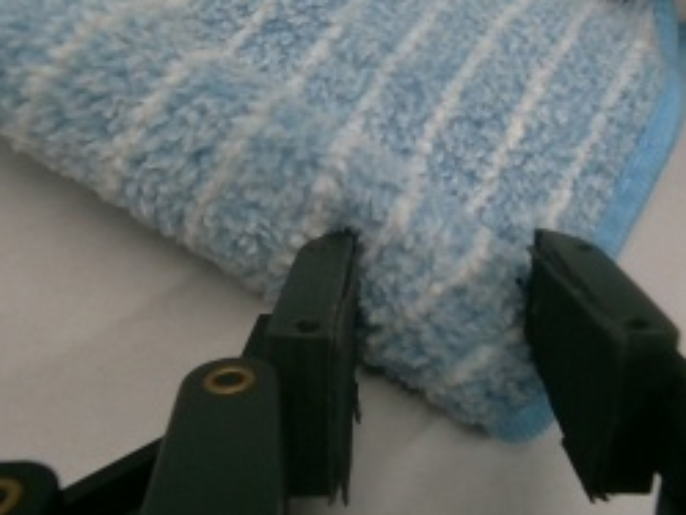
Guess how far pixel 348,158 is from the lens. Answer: 94 mm.
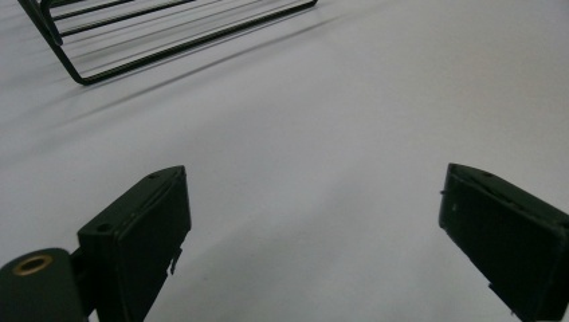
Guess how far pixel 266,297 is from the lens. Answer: 120 mm.
